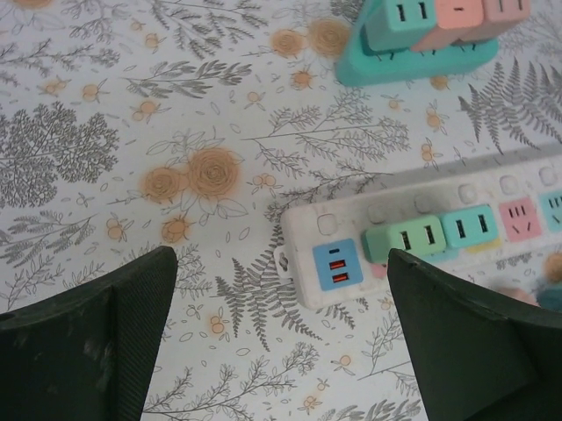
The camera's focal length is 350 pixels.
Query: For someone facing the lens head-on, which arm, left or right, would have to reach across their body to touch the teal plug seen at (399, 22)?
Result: right
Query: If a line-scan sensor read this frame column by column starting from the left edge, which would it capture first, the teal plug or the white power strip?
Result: the teal plug
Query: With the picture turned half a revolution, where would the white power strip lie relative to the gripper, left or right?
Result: left
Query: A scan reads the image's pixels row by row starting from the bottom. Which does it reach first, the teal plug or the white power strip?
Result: the white power strip
